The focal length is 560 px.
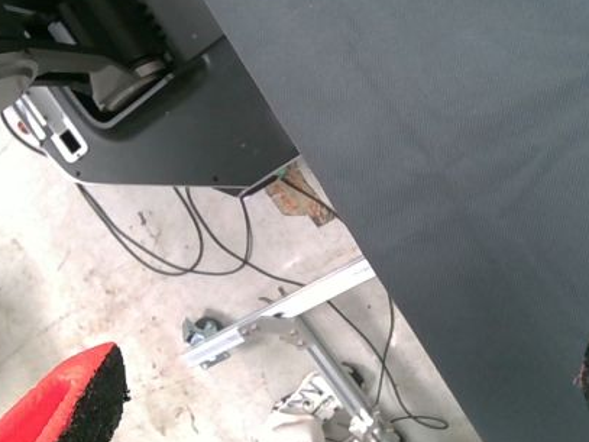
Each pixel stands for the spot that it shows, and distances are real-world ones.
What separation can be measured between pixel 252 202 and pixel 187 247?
0.800 ft

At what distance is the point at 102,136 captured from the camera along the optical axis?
3.217 feet

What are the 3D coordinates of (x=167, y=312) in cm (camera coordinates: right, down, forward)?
(-36.2, 26.0, 159.8)

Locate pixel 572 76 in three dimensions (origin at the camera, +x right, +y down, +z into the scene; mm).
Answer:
(105, -54, 207)

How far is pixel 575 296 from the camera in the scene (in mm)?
236

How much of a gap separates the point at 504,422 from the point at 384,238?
11.0cm

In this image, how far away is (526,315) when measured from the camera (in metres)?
0.245

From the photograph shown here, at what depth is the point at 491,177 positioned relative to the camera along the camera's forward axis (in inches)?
9.02

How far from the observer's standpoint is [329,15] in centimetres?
22.6

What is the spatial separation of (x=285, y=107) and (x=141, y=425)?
1.805m

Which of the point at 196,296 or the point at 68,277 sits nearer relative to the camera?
the point at 196,296

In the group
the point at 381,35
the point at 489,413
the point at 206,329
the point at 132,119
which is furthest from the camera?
the point at 206,329

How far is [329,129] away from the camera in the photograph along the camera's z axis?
0.242 meters

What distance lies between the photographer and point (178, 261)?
1.517 m

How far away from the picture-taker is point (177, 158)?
3.180 feet

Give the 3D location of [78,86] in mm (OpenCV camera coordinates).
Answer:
(-307, -192, 800)

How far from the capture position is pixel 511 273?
241mm

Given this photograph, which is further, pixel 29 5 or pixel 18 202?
pixel 18 202

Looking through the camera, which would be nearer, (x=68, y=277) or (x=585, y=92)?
(x=585, y=92)

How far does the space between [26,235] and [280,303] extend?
0.885 meters

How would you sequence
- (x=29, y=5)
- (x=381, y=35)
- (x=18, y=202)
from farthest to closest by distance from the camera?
(x=18, y=202)
(x=29, y=5)
(x=381, y=35)

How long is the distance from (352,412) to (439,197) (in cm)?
119.1
